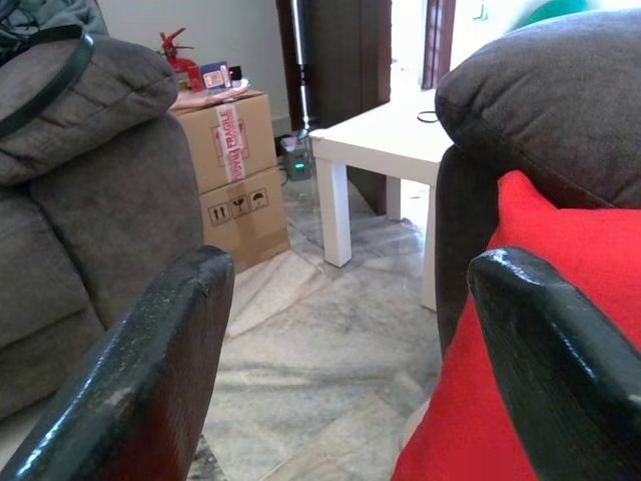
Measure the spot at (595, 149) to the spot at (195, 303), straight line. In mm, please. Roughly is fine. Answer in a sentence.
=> My estimate is 326 mm.
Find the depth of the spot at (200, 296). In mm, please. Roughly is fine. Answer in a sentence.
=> It's about 75 mm away.
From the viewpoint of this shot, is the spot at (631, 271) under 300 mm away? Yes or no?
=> yes
